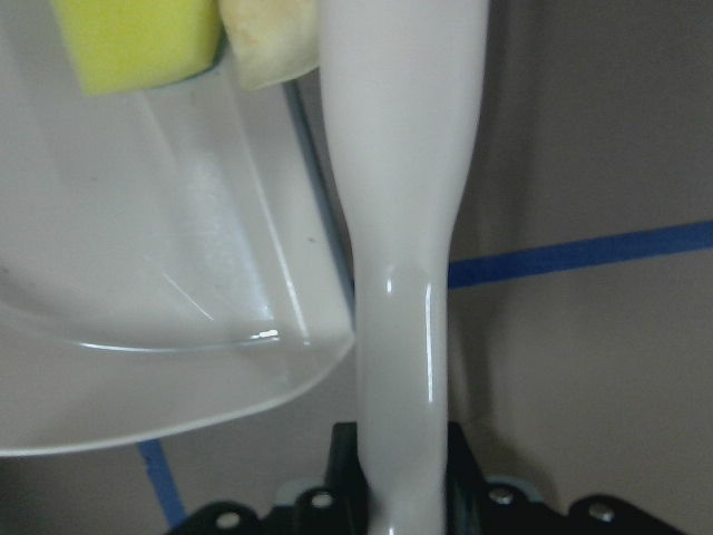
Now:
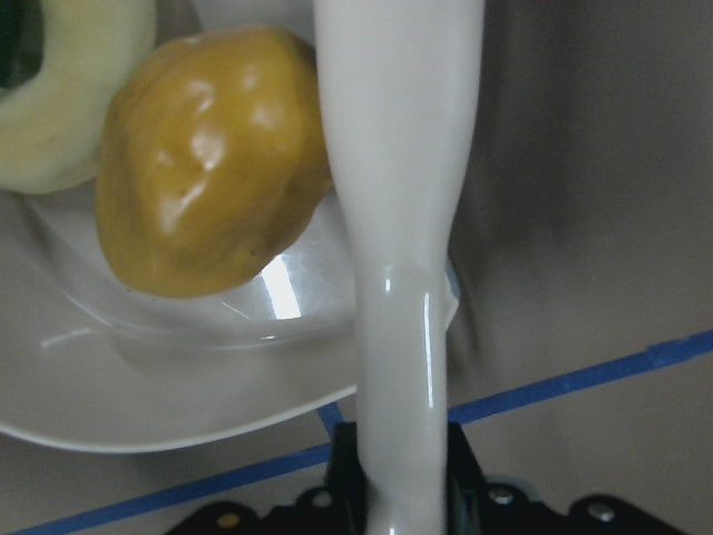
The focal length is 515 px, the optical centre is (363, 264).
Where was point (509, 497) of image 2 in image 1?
on the gripper
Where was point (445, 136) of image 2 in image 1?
moved
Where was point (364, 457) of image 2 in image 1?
moved
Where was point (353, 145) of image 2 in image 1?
moved
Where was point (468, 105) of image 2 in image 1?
moved
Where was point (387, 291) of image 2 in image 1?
moved
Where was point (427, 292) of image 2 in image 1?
moved
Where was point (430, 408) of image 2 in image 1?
moved
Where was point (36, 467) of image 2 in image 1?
out of view
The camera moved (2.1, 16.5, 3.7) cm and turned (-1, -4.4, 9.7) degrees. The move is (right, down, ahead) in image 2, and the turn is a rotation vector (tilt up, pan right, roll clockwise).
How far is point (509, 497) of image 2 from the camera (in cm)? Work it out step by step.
Match in image 1: it moves with the camera, so can't triangulate
Depth by eye ≈ 11.2 cm
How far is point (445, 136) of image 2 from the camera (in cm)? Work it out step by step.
Match in image 1: it moved, so can't triangulate
Depth by eye ≈ 11.9 cm
